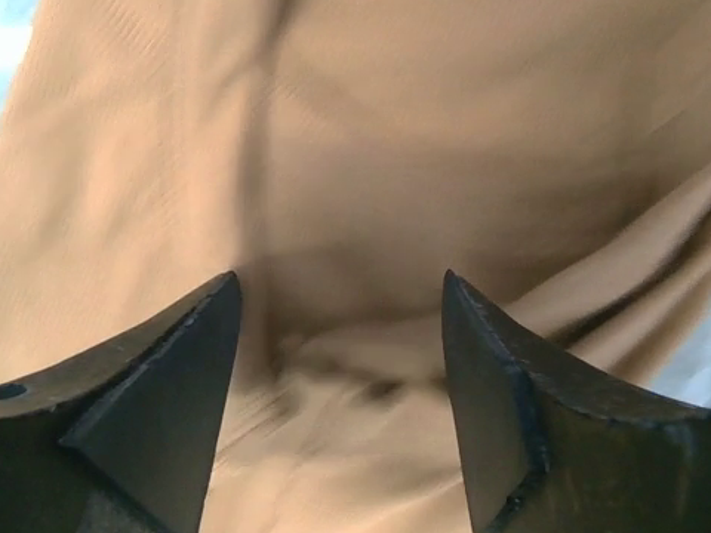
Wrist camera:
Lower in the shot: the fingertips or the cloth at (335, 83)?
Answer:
The fingertips.
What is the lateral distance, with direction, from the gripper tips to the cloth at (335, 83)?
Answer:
0.1cm to the left.
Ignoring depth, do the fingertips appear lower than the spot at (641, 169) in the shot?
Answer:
Yes.
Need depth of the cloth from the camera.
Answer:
About 14.8cm.
